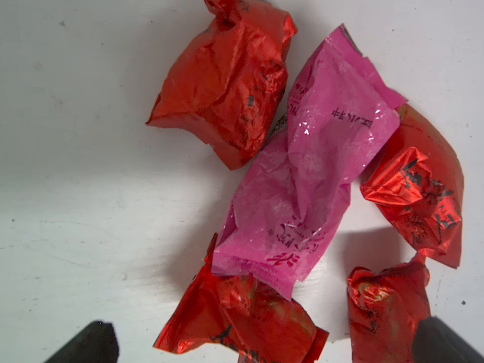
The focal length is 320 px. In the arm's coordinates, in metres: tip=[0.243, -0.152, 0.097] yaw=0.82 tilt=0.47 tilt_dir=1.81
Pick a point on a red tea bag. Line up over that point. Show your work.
Red tea bag: at (233, 312)
Where the gripper would land: (236, 257)
Error right in the picture: about -0.002 m
Error up in the picture: about -0.023 m
Picture right, in the arm's axes = (cos(yaw), sin(yaw)) = (cos(0.82), sin(0.82)) = (0.682, 0.731)
Picture up, in the arm's axes = (-sin(yaw), cos(yaw)) = (-0.731, 0.682)
Move = error right * picture right + error up * picture up = -0.002 * (0.682, 0.731) + (-0.023) * (-0.731, 0.682) = (0.015, -0.017) m
Target = tip + move = (0.243, -0.152) + (0.015, -0.017) = (0.258, -0.169) m
Distance to move = sqrt(0.015^2 + (-0.017)^2) = 0.023 m
Lined up before the move (within 0.02 m)? 0.023 >= 0.02, so no
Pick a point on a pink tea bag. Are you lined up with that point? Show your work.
Pink tea bag: at (293, 195)
Where the gripper would land: (236, 257)
Error right in the picture: about 0.026 m
Error up in the picture: about 0.029 m
Picture right, in the arm's axes = (cos(yaw), sin(yaw)) = (cos(0.82), sin(0.82)) = (0.682, 0.731)
Picture up, in the arm's axes = (-sin(yaw), cos(yaw)) = (-0.731, 0.682)
Move = error right * picture right + error up * picture up = 0.026 * (0.682, 0.731) + 0.029 * (-0.731, 0.682) = (-0.003, 0.039) m
Target = tip + move = (0.243, -0.152) + (-0.003, 0.039) = (0.240, -0.113) m
Distance to move = sqrt((-0.003)^2 + 0.039^2) = 0.039 m
Lined up (within 0.02 m)? 0.039 >= 0.02, so no
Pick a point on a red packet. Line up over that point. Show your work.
Red packet: at (223, 86)
Where the gripper would land: (236, 257)
Error right in the picture: about -0.006 m
Error up in the picture: about 0.075 m
Picture right, in the arm's axes = (cos(yaw), sin(yaw)) = (cos(0.82), sin(0.82)) = (0.682, 0.731)
Picture up, in the arm's axes = (-sin(yaw), cos(yaw)) = (-0.731, 0.682)
Move = error right * picture right + error up * picture up = -0.006 * (0.682, 0.731) + 0.075 * (-0.731, 0.682) = (-0.059, 0.047) m
Target = tip + move = (0.243, -0.152) + (-0.059, 0.047) = (0.184, -0.105) m
Distance to move = sqrt((-0.059)^2 + 0.047^2) = 0.075 m
Lined up before the move (within 0.02 m)? 0.075 >= 0.02, so no
